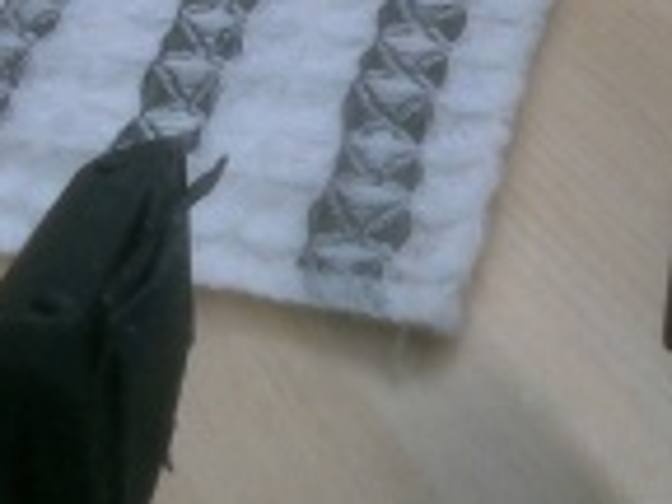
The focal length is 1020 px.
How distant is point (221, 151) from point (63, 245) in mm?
84

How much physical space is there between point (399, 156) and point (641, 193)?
3.7 cm

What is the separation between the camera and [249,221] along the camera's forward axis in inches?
6.12

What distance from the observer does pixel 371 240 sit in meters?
0.150

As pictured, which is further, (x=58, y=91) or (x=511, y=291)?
(x=58, y=91)

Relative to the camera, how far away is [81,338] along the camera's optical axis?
68 millimetres

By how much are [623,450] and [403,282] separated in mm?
37

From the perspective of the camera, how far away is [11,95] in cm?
16.8

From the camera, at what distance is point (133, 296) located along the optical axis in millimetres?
76

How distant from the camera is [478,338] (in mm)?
144

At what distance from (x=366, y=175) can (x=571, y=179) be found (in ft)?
0.103

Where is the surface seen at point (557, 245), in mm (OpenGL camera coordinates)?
(33, 1, -150)

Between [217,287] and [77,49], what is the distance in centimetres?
5.3

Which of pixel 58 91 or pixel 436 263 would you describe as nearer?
pixel 436 263

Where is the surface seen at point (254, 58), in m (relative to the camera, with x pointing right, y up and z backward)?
(-0.014, 0.033, -0.169)

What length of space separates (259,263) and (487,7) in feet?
0.200

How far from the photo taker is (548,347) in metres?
0.143

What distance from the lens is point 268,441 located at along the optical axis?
0.459ft

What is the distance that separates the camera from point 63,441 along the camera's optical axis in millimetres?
69

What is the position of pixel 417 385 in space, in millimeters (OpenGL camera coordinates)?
(11, -18, -142)
